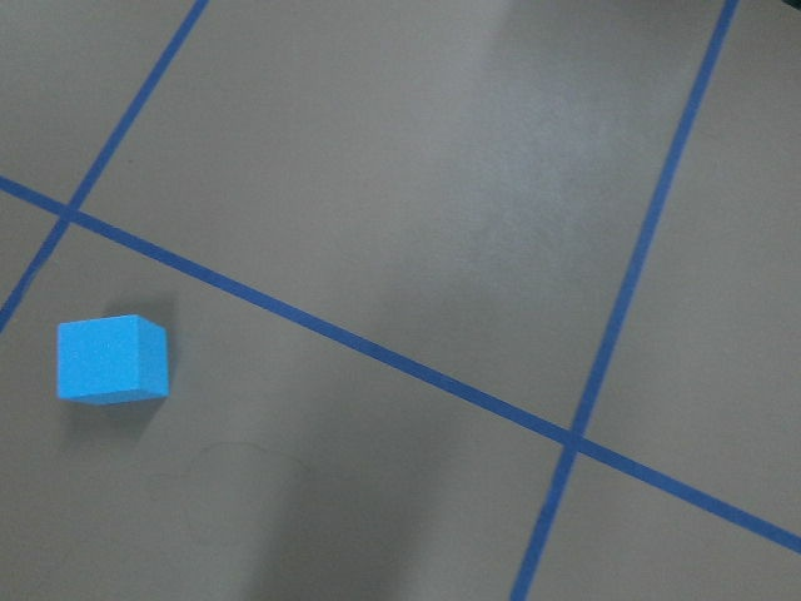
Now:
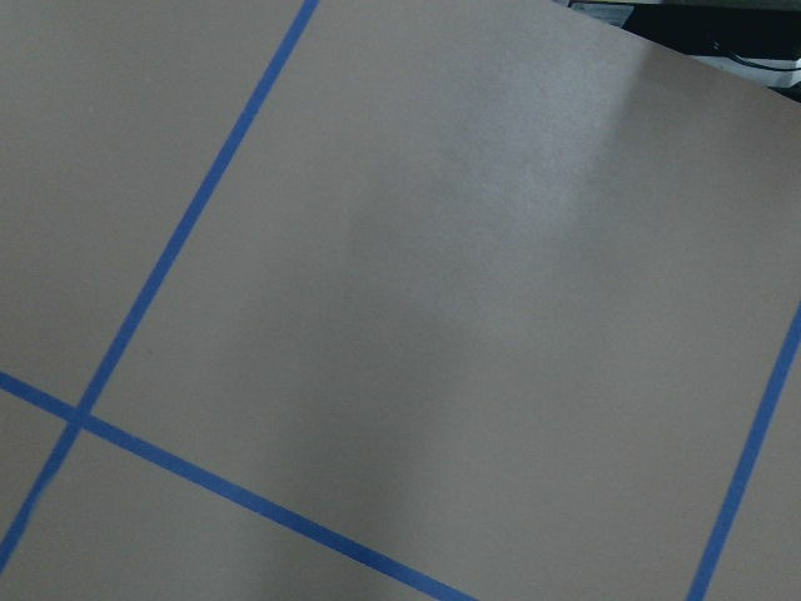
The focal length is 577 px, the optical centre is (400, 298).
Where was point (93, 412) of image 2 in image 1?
[82, 209]
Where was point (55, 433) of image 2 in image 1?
[48, 226]
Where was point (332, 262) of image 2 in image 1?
[286, 88]
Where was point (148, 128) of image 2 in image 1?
out of view
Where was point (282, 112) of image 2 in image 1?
out of view
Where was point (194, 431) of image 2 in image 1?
[167, 222]
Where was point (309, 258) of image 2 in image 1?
[267, 85]
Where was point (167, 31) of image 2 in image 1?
out of view
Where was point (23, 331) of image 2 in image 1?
[24, 147]
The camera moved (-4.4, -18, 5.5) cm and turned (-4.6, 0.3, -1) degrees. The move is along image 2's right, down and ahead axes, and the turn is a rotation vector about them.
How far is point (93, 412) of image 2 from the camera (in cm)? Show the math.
In image 1: (82, 209)
Lens distortion: small
Corrected for the turn = (82, 209) rotated by (4.6, -0.3, 1) degrees = (75, 155)
Parallax in y = 155 - 412 = -257 px
Pixels from centre = 155 - 298 = -143 px
Depth = (focal length * move down - pixels from centre * move ahead) / parallax = (577 * (-18) - (-143) * 5.5) / (-257) = (-10386 - (-786.5)) / (-257) = -9599.5 / (-257) = 37.4 cm
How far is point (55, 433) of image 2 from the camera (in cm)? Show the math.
In image 1: (48, 226)
Lens distortion: small
Corrected for the turn = (48, 226) rotated by (4.6, -0.3, 1) degrees = (41, 172)
Parallax in y = 172 - 433 = -261 px
Pixels from centre = 172 - 298 = -126 px
Depth = (focal length * move down - pixels from centre * move ahead) / parallax = (577 * (-18) - (-126) * 5.5) / (-261) = (-10386 - (-693)) / (-261) = -9693 / (-261) = 37.1 cm
